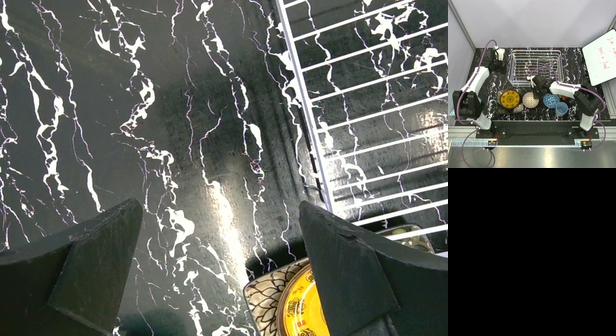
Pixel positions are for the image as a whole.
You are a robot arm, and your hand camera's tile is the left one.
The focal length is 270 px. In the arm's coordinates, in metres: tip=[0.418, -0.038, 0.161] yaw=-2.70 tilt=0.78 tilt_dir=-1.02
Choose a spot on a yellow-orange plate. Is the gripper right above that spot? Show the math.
Yellow-orange plate: pixel (294, 316)
Spot straight below the gripper: (237, 176)
Gap right in the picture ≈ 0.064 m
Gap up in the picture ≈ -0.146 m
Picture right, in the arm's axes = (cos(yaw), sin(yaw)) = (cos(-2.70), sin(-2.70)) = (-0.904, -0.427)
Picture up, in the arm's axes = (-sin(yaw), cos(yaw)) = (0.427, -0.904)
Move = gap right × picture right + gap up × picture up = 0.064 × (-0.904, -0.427) + (-0.146) × (0.427, -0.904) = (-0.120, 0.105) m
New position = tip + move = (0.418, -0.038) + (-0.120, 0.105) = (0.298, 0.067) m
Length of the move = √((-0.120)² + 0.105²) = 0.159 m
Lined up (within 0.02 m)? 0.159 ≥ 0.02, so no
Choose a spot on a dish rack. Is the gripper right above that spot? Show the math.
Dish rack: pixel (350, 105)
Spot straight below the gripper: (237, 176)
Gap right in the picture ≈ 0.113 m
Gap up in the picture ≈ 0.075 m
Picture right, in the arm's axes = (cos(yaw), sin(yaw)) = (cos(-2.70), sin(-2.70)) = (-0.904, -0.427)
Picture up, in the arm's axes = (-sin(yaw), cos(yaw)) = (0.427, -0.904)
Move = gap right × picture right + gap up × picture up = 0.113 × (-0.904, -0.427) + 0.075 × (0.427, -0.904) = (-0.070, -0.116) m
New position = tip + move = (0.418, -0.038) + (-0.070, -0.116) = (0.348, -0.154) m
Length of the move = √((-0.070)² + (-0.116)²) = 0.135 m
Lined up (within 0.02 m)? 0.135 ≥ 0.02, so no
